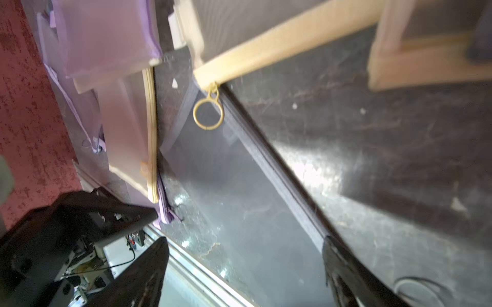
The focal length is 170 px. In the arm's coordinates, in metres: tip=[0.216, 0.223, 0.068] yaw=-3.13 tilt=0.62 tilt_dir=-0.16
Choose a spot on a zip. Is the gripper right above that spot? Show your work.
Zip: pixel (279, 173)
Spot straight below the gripper: (285, 195)
Offset right in the picture ≈ -0.007 m
Offset up in the picture ≈ 0.017 m
Picture right, in the arm's axes = (cos(yaw), sin(yaw)) = (cos(-3.13), sin(-3.13)) = (-1.000, -0.012)
Picture up, in the arm's axes = (-sin(yaw), cos(yaw)) = (0.012, -1.000)
Move = offset right × picture right + offset up × picture up = -0.007 × (-1.000, -0.012) + 0.017 × (0.012, -1.000) = (0.007, -0.017) m
Target = tip + move = (0.216, 0.223) + (0.007, -0.017) = (0.223, 0.206) m
Distance to move = √(0.007² + (-0.017)²) = 0.018 m
Lined up (within 0.02 m)? 0.018 < 0.02, so yes
